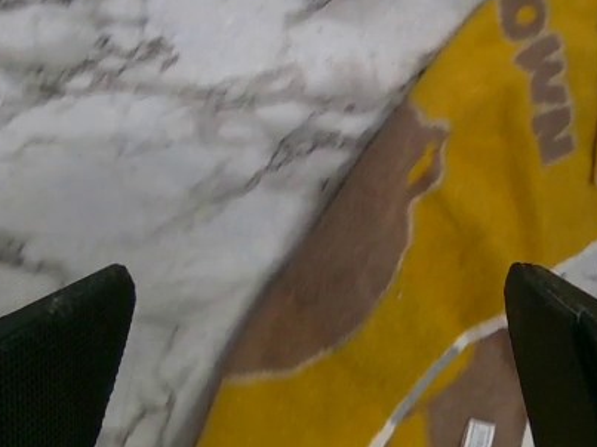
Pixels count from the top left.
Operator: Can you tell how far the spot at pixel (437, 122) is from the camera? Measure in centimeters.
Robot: about 27.8 centimeters
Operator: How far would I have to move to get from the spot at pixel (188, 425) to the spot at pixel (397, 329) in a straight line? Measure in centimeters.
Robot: about 9.7 centimeters
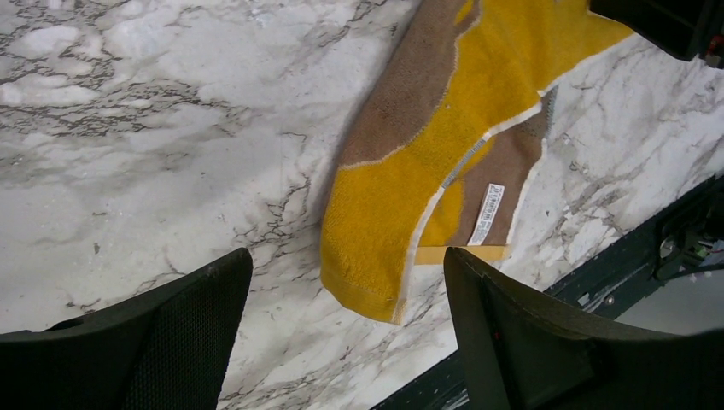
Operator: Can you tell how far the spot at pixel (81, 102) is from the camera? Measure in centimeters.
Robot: about 17.2 centimeters
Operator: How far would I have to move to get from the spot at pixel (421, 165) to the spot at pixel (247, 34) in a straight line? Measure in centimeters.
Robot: about 13.3 centimeters
